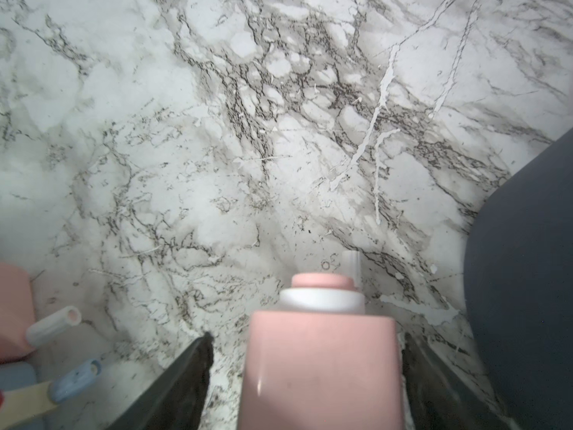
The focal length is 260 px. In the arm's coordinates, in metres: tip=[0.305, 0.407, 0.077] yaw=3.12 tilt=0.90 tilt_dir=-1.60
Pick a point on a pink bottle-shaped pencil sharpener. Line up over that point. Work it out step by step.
Pink bottle-shaped pencil sharpener: pixel (322, 374)
Going straight down, the gripper lands at: (309, 354)
Error right in the picture ≈ 0.003 m
Error up in the picture ≈ -0.004 m
Picture right, in the arm's axes = (cos(yaw), sin(yaw)) = (cos(3.12), sin(3.12)) = (-1.000, 0.022)
Picture up, in the arm's axes = (-sin(yaw), cos(yaw)) = (-0.022, -1.000)
Move = error right · picture right + error up · picture up = 0.003 · (-1.000, 0.022) + (-0.004) · (-0.022, -1.000) = (-0.003, 0.004) m
New position = tip + move = (0.305, 0.407) + (-0.003, 0.004) = (0.302, 0.411) m
Distance to move = √((-0.003)² + 0.004²) = 0.005 m
Lined up already (within 0.02 m)? 0.005 < 0.02, so yes
